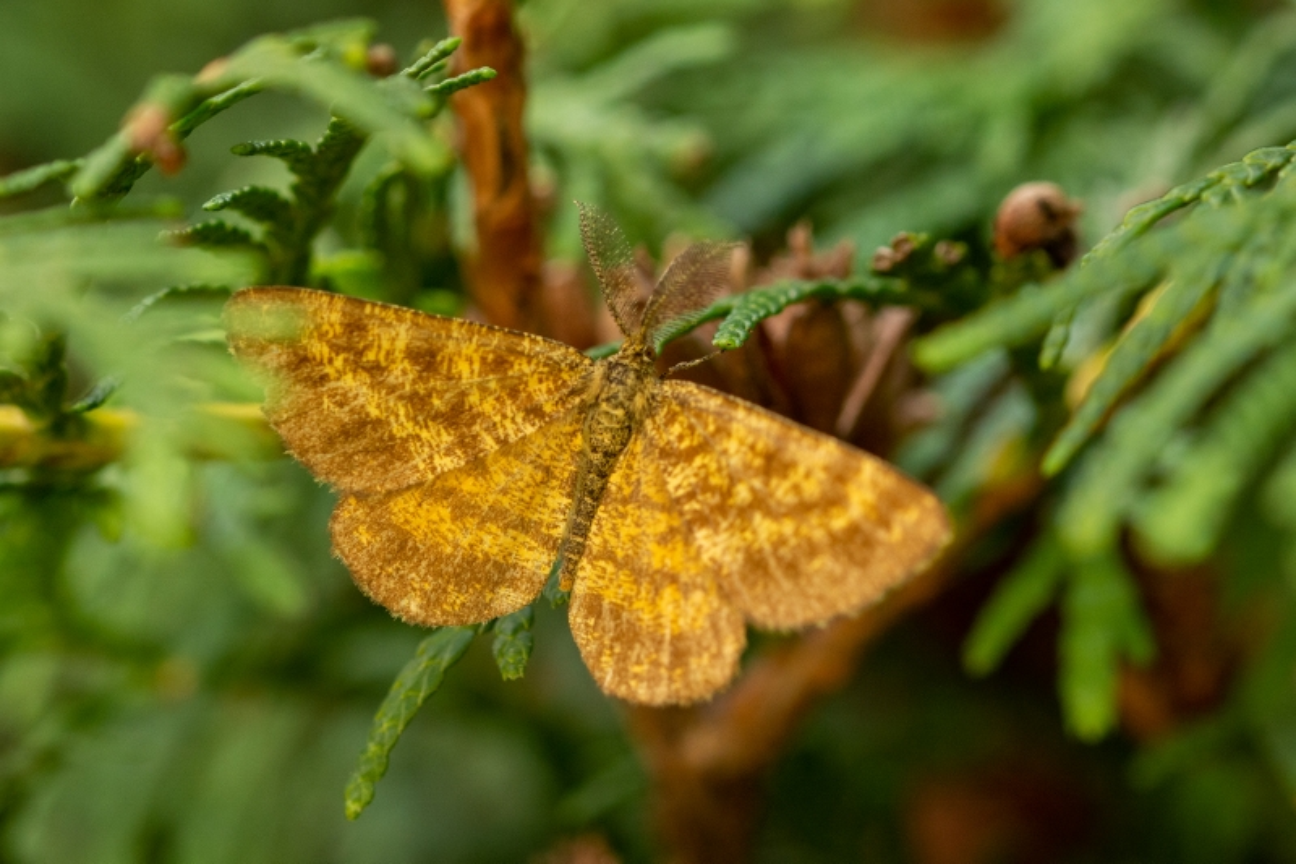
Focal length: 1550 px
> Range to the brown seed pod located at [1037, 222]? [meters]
0.060
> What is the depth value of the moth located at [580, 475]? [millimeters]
60
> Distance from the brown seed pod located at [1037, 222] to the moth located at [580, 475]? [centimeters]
2.0
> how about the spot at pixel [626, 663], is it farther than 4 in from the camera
No
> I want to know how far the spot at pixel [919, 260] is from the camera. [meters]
0.060
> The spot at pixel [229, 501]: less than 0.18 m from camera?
Yes
